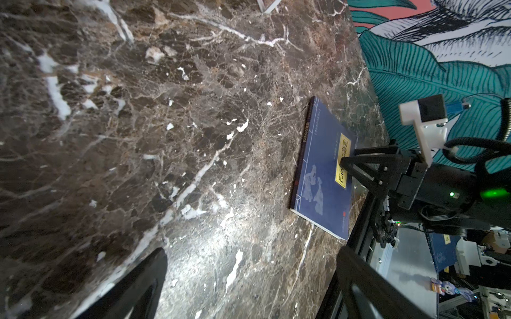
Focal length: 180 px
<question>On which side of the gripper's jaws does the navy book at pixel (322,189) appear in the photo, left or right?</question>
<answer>right</answer>
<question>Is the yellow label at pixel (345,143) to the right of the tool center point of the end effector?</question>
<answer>yes</answer>
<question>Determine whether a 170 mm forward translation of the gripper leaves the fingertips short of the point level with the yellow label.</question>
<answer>yes</answer>
